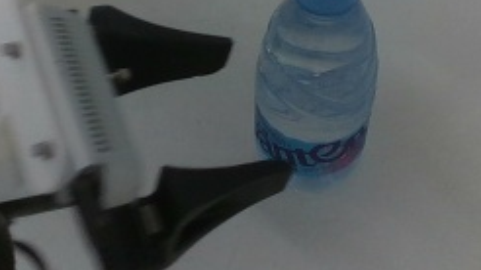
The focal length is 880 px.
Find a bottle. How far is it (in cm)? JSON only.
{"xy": [319, 51], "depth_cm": 41.5}
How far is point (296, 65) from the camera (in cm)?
42.4
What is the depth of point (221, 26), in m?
0.606
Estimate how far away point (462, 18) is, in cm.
61.4
